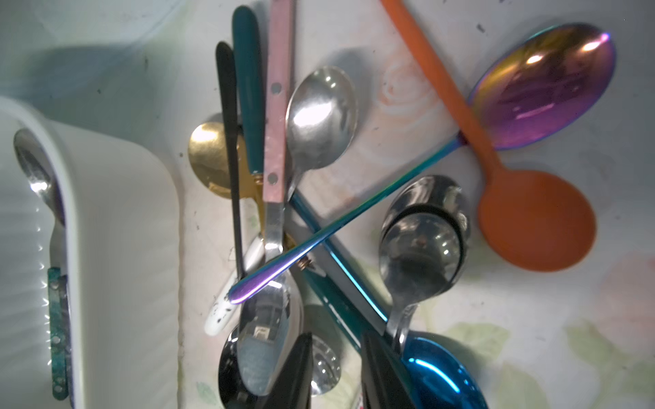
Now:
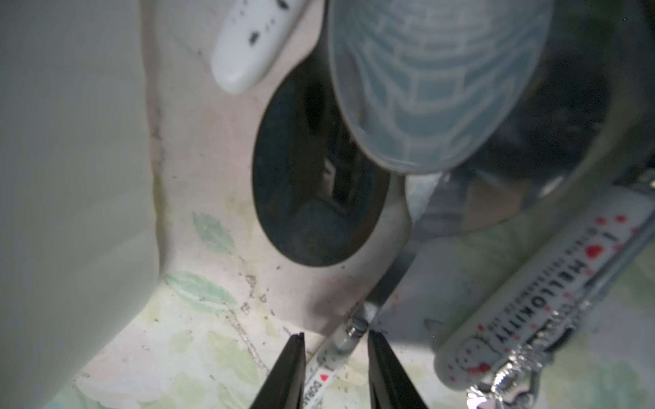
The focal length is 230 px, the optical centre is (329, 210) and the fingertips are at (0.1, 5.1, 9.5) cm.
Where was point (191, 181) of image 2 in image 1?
[196, 366]
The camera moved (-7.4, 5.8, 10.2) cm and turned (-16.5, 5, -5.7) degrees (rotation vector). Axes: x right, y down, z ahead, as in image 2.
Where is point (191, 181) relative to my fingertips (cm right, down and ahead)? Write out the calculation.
Match in image 1: (196, 366)
Lens distortion: small, but non-square pixels can throw off triangulation
Depth: about 8.7 cm
Right of the camera = (x - centre x) * depth / focal length = (191 - 329) * 8.7 / 230 = -5.2 cm
Down from the camera = (y - centre y) * depth / focal length = (181 - 210) * 8.7 / 230 = -1.1 cm
From the fingertips = (right, down, depth) - fingertips = (-5.2, -1.1, 8.7) - (0.1, 5.1, 9.5) = (-5.3, -6.2, -0.8) cm
Between the fingers? no
